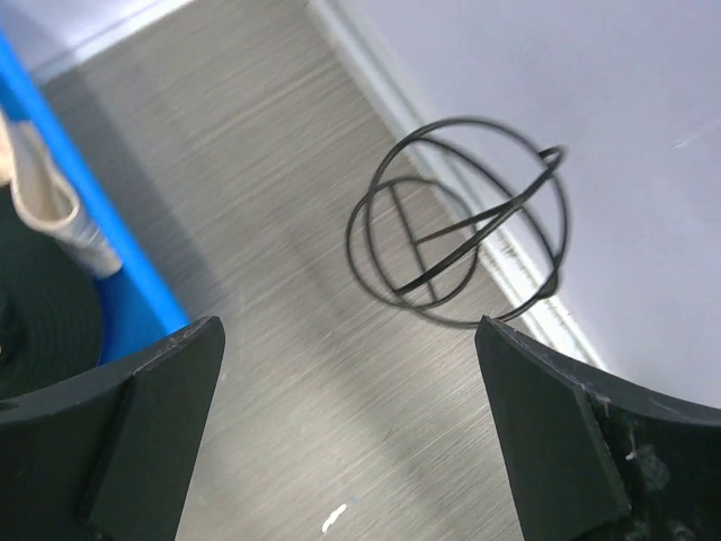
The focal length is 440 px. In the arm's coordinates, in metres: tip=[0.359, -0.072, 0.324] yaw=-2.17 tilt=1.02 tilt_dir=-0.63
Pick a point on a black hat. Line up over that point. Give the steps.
Black hat: at (51, 321)
Where the gripper would land: (339, 337)
Gap right in the image ≈ -0.243 m
Gap up in the image ≈ 0.011 m
Image right, in the arm's axes = (cos(yaw), sin(yaw)) = (cos(-2.17), sin(-2.17)) = (-0.564, -0.826)
Image up, in the arm's axes = (-sin(yaw), cos(yaw)) = (0.826, -0.564)
Move = gap right * image right + gap up * image up = -0.243 * (-0.564, -0.826) + 0.011 * (0.826, -0.564) = (0.146, 0.195) m
Target = tip + move = (0.359, -0.072) + (0.146, 0.195) = (0.505, 0.123) m
Length of the move = sqrt(0.146^2 + 0.195^2) = 0.244 m
Lined up before moving (within 0.02 m)? 0.244 >= 0.02, so no
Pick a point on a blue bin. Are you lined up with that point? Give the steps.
Blue bin: at (139, 324)
Where the gripper would land: (339, 337)
Gap right in the image ≈ -0.199 m
Gap up in the image ≈ 0.013 m
Image right, in the arm's axes = (cos(yaw), sin(yaw)) = (cos(-2.17), sin(-2.17)) = (-0.564, -0.826)
Image up, in the arm's axes = (-sin(yaw), cos(yaw)) = (0.826, -0.564)
Move = gap right * image right + gap up * image up = -0.199 * (-0.564, -0.826) + 0.013 * (0.826, -0.564) = (0.123, 0.157) m
Target = tip + move = (0.359, -0.072) + (0.123, 0.157) = (0.482, 0.085) m
Length of the move = sqrt(0.123^2 + 0.157^2) = 0.199 m
Lined up (within 0.02 m)? 0.199 >= 0.02, so no
